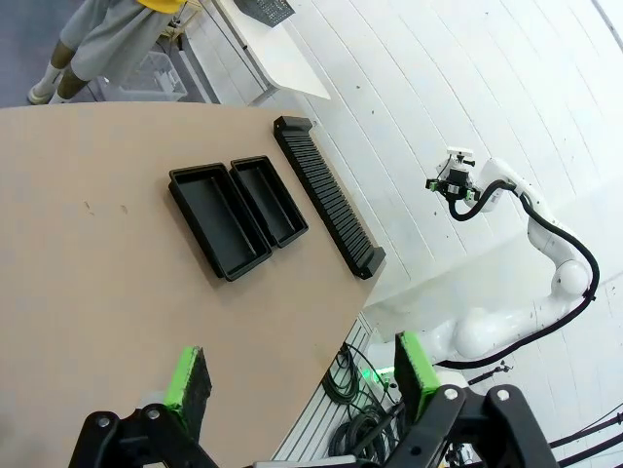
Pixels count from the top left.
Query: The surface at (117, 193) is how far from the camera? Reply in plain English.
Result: Roughly 43.2 cm.
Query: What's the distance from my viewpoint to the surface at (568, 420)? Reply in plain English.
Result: Roughly 183.5 cm from the viewpoint.
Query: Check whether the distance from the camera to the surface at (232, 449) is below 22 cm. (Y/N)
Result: N
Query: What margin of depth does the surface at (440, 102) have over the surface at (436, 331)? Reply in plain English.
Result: The surface at (440, 102) sits 80.6 cm further back.
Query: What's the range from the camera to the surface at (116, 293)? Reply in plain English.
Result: Somewhere near 37.4 cm.
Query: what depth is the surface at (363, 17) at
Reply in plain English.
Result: Looks like 182.7 cm.
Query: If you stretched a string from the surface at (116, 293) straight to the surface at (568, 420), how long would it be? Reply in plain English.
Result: I'd say 288.9 cm.
